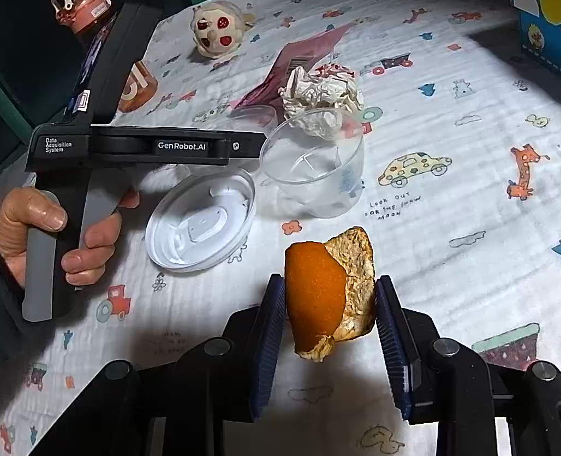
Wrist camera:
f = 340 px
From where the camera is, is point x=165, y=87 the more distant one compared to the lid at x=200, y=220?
Yep.

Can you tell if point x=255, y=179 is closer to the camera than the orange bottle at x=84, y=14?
Yep.

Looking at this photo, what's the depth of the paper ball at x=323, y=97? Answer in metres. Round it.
Approximately 0.23 m.

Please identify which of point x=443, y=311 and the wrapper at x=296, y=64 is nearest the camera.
Point x=443, y=311.

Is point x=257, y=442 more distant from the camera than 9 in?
Nope.

